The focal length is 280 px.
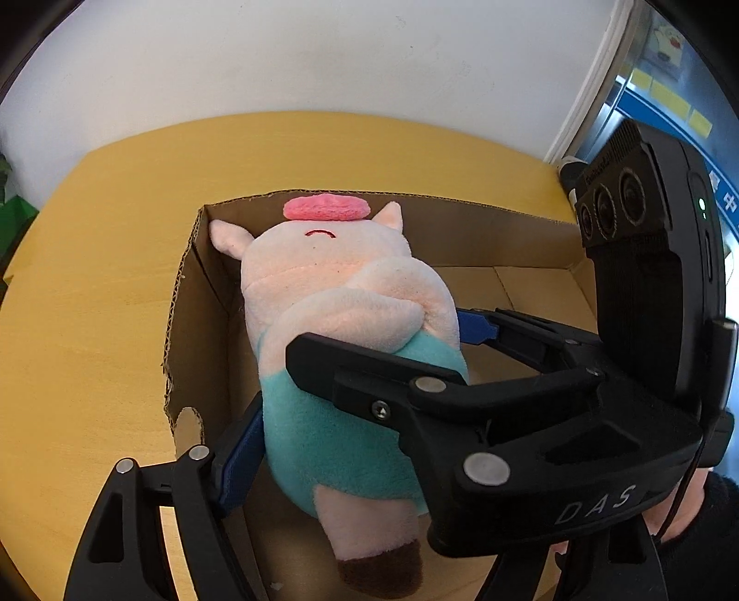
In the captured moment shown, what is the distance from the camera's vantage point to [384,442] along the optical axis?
0.086 metres

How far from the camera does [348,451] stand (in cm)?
8.5

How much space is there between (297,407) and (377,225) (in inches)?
3.51

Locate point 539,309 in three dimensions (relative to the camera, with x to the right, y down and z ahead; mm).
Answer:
(190, -11, 268)

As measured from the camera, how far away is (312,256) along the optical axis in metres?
0.118

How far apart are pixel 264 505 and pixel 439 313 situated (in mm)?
144

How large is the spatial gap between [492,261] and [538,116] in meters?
0.704

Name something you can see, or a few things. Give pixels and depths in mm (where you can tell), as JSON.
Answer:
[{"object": "glass door", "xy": [669, 69]}, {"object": "plush pig", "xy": [342, 333], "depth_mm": 96}, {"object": "open cardboard box", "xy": [462, 230], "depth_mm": 237}, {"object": "yellow wooden table", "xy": [93, 287]}]

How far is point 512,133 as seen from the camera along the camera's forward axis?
2.009 ft

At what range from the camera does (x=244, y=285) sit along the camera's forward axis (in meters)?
0.124

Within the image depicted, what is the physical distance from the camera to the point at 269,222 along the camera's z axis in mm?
175

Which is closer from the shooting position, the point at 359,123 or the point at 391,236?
the point at 391,236

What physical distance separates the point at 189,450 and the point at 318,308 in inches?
2.66

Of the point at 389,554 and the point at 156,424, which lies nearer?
the point at 389,554

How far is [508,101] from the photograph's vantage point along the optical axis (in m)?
0.519

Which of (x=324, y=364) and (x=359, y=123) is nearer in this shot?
(x=324, y=364)

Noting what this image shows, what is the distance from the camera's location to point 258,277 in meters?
0.119

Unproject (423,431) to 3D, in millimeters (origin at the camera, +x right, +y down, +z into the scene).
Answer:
(13, 26, 61)
